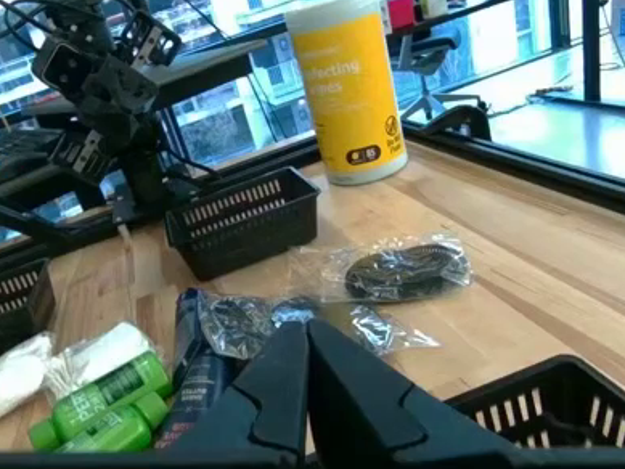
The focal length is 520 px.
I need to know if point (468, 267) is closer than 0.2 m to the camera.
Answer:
No
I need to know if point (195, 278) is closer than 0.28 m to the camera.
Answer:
No
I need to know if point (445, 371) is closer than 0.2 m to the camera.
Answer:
No
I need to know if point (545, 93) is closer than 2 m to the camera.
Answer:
No
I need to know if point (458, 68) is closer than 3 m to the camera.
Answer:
No
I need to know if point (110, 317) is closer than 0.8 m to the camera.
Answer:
Yes
